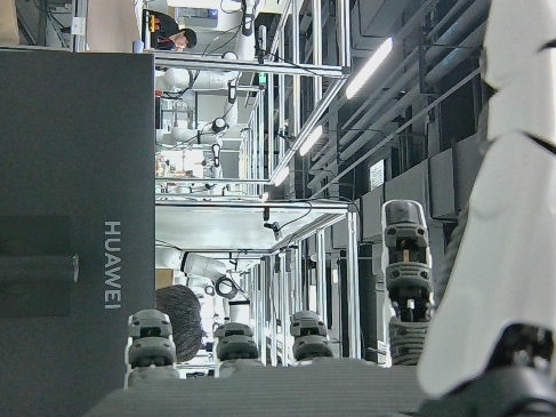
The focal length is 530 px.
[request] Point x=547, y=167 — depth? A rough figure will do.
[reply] About 3 inches.
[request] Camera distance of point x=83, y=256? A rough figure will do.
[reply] About 26 inches.
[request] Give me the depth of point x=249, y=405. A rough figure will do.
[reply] About 3 inches.
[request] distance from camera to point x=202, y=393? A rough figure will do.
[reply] About 4 inches.
